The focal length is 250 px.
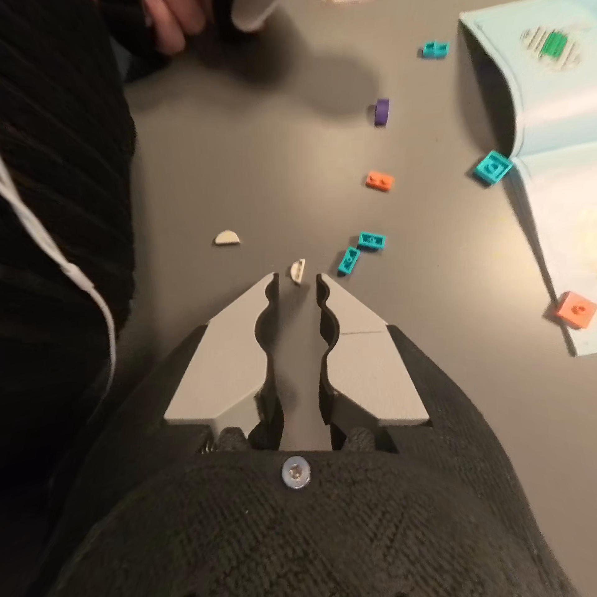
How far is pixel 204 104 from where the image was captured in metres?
0.188

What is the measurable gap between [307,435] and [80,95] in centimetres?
21.1

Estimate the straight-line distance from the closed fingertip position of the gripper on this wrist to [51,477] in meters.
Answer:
0.197

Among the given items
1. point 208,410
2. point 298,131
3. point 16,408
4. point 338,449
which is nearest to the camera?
point 208,410

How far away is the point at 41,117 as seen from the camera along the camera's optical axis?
0.331ft

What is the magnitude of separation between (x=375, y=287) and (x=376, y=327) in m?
0.070

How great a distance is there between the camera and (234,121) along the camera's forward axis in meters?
0.184

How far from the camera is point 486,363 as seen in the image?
0.147 metres

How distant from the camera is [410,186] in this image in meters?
0.167

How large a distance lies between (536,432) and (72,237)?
25.5cm

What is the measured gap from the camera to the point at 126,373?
16.2cm

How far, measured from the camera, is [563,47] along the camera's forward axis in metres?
0.154

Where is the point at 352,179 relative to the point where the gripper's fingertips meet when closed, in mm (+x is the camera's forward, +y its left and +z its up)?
(17, -37, 67)

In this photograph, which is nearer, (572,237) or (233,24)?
(572,237)

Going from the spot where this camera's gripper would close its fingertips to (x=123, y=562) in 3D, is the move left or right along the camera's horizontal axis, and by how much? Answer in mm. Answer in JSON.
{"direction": "left", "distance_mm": 27}

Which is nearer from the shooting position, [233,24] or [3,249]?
[3,249]

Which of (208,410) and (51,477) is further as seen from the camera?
(51,477)

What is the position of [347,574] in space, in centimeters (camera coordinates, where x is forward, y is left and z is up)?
(3.8, -0.8, -4.2)

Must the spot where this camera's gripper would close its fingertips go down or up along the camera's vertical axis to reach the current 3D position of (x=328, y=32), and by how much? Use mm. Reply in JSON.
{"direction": "up", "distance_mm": 188}

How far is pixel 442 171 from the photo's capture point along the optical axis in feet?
0.545

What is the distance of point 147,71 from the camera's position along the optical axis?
19.6cm

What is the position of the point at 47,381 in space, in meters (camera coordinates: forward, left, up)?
(0.109, 0.109, -0.036)

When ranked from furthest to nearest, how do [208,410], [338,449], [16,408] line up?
[338,449], [16,408], [208,410]

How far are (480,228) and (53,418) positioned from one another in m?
0.262

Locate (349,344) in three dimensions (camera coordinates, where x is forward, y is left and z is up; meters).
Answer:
(0.086, -0.017, -0.016)

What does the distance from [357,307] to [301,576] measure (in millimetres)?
80

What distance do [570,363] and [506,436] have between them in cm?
5.5
